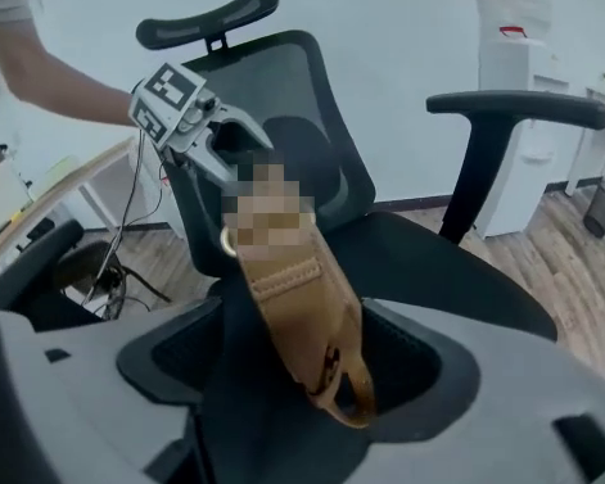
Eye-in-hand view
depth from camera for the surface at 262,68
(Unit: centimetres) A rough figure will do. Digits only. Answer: 38
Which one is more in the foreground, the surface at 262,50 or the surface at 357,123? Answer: surface at 262,50
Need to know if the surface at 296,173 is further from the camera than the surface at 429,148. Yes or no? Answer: No
